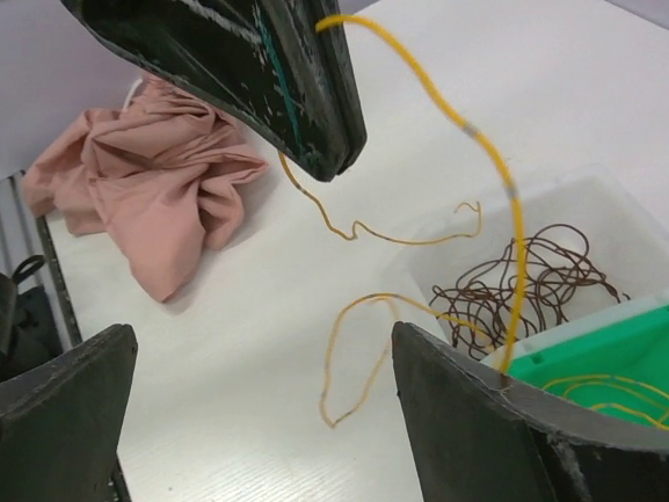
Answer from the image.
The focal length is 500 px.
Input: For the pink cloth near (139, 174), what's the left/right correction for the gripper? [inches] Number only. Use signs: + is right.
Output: -5.4
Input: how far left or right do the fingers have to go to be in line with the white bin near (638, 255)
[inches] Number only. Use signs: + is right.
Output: 10.6
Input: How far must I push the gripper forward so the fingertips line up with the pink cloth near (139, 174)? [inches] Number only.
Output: 14.0
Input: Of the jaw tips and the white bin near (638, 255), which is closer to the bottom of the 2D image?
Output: The jaw tips
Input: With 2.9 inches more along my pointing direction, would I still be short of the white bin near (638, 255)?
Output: Yes
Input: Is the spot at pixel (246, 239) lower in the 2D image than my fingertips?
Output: No
